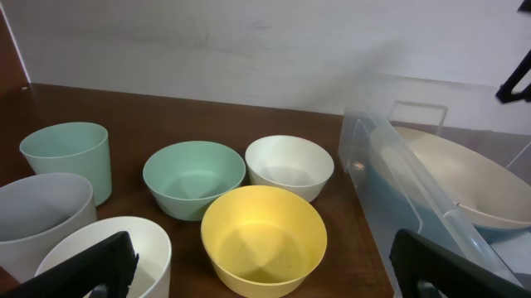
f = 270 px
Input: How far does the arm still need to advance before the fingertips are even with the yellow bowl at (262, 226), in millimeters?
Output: 167
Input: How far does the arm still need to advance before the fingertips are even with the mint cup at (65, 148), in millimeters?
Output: 209
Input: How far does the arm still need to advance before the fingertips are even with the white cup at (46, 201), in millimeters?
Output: 122
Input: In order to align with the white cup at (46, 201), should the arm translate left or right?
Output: left
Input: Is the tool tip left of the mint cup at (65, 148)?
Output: No
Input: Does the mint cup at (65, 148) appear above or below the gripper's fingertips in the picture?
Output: Above
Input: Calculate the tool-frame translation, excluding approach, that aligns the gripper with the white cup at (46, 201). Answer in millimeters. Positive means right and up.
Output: [-196, -75]
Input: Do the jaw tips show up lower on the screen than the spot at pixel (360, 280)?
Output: No
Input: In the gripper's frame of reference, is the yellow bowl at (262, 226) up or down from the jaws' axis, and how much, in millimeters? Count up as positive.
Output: -142
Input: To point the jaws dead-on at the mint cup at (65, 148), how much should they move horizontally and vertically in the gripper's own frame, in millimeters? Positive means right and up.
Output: [-236, -64]
